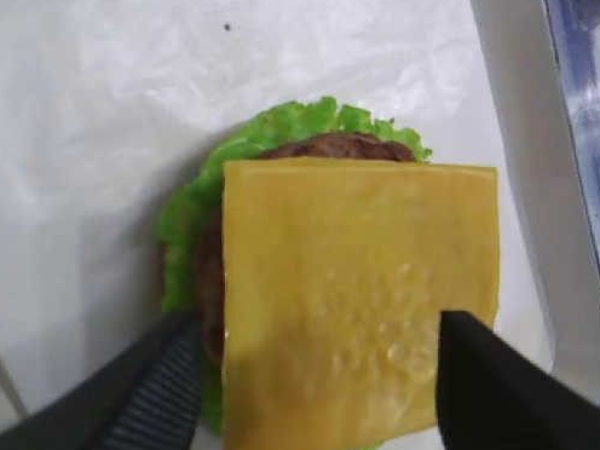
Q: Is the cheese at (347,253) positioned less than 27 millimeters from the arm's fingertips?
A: No.
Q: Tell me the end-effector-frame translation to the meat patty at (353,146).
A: 9 millimeters right; 28 millimeters up; 58 millimeters forward.
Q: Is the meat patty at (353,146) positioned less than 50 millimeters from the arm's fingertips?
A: No.
